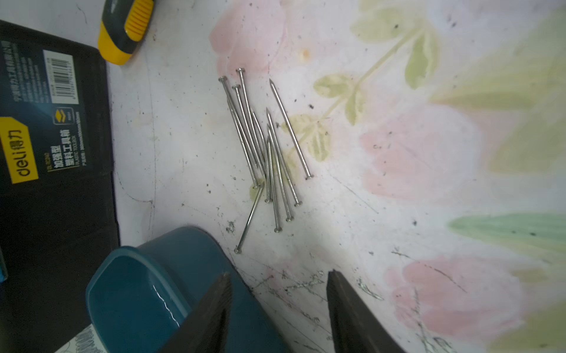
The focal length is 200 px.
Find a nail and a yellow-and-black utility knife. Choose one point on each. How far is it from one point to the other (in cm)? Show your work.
Nail: at (301, 157), depth ≈ 15.0 cm
Yellow-and-black utility knife: at (126, 15), depth ≈ 16.4 cm
Gap in the image plane ≈ 18.1 cm
Depth gap = 16.4 − 15.0 = 1.4 cm
Distance = √(gap in the image plane² + depth gap²) = √(18.1² + 1.4²) = 18.2 cm
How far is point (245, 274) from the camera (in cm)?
20.0
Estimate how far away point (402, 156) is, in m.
0.125
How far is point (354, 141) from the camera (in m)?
0.134
